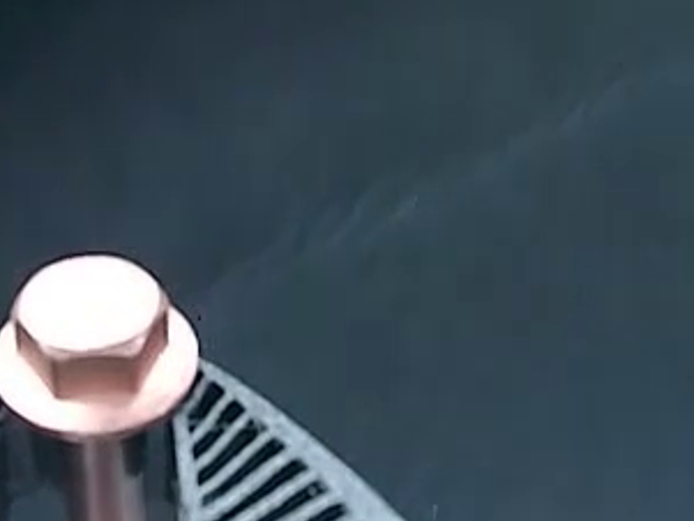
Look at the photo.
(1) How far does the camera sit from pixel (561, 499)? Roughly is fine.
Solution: Roughly 39 centimetres
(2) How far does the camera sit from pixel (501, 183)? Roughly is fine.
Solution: Roughly 45 centimetres
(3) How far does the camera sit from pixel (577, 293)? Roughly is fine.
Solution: Roughly 44 centimetres
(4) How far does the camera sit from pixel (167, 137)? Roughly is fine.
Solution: Roughly 38 centimetres
